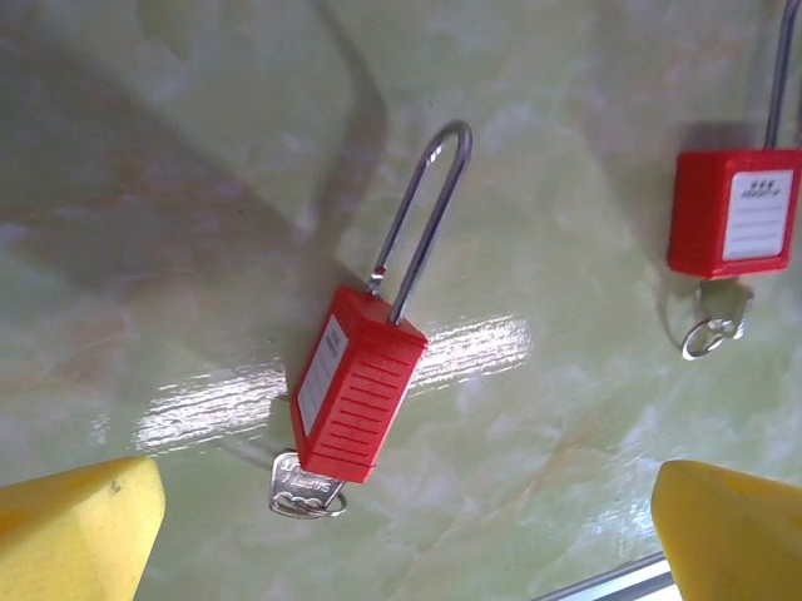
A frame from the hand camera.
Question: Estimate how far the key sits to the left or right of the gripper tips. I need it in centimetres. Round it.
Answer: left: 4

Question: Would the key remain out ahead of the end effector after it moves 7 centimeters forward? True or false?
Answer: False

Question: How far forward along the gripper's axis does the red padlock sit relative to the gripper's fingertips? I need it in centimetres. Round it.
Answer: 3

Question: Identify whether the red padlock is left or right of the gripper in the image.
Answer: left

